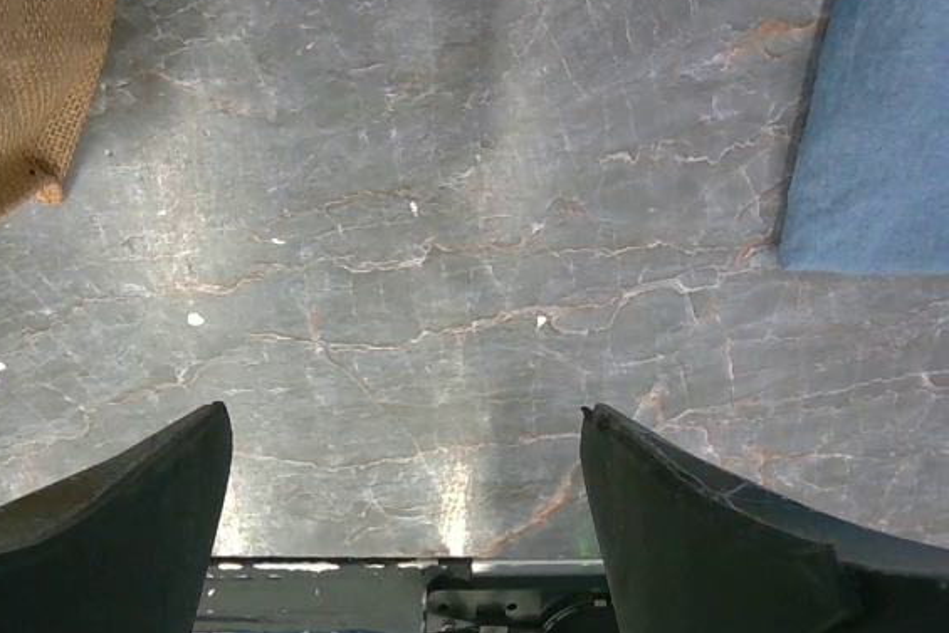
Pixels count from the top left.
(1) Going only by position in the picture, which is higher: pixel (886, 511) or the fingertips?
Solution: In the picture, the fingertips appear higher than pixel (886, 511).
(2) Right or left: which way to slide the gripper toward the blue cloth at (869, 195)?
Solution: The answer is right.
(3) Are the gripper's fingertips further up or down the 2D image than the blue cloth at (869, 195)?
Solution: The gripper's fingertips are further down in the 2D image.
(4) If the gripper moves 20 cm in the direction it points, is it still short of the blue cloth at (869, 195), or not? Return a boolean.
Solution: False
